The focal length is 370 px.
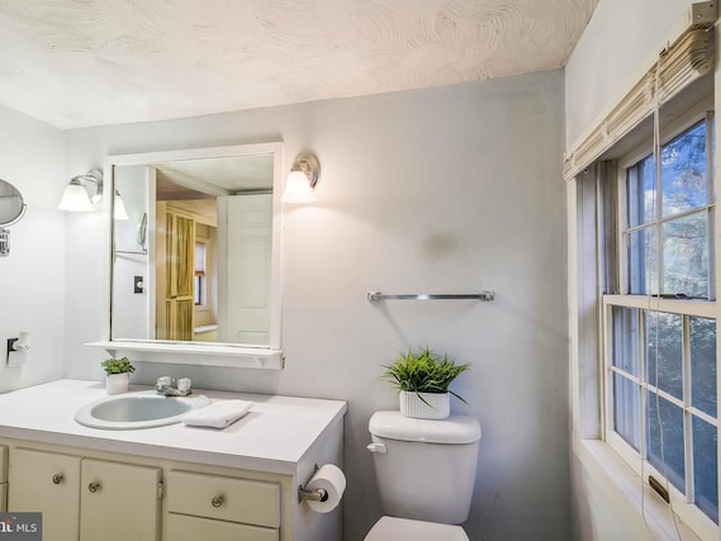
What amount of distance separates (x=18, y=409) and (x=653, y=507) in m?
2.20

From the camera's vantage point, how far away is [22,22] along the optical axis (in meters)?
1.20

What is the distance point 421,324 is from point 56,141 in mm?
2164

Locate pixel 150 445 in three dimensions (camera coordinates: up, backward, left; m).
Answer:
(-0.57, -1.22, 0.69)

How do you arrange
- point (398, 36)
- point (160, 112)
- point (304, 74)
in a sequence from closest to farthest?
point (398, 36), point (304, 74), point (160, 112)

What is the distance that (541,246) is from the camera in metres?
1.48

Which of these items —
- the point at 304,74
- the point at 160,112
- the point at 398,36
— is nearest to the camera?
the point at 398,36

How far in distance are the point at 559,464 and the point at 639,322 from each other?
70 centimetres

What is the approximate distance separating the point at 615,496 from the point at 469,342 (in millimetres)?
656

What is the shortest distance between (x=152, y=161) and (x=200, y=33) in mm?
854

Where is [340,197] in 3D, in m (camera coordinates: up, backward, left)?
(0.33, -1.68, 0.09)

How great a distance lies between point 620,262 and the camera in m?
1.23

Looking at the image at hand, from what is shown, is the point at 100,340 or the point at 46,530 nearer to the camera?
the point at 46,530

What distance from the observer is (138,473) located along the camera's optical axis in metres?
1.24

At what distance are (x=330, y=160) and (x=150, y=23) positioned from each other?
31.1 inches

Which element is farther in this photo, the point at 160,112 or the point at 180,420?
the point at 160,112

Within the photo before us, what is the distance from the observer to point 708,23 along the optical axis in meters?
0.63

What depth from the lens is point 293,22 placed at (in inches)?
47.3

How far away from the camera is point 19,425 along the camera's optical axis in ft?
4.45

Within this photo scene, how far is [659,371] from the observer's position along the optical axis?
97cm

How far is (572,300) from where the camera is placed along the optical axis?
1.39m

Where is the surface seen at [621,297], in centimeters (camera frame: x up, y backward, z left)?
(-8, -115, -81)

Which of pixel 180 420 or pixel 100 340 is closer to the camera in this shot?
pixel 180 420
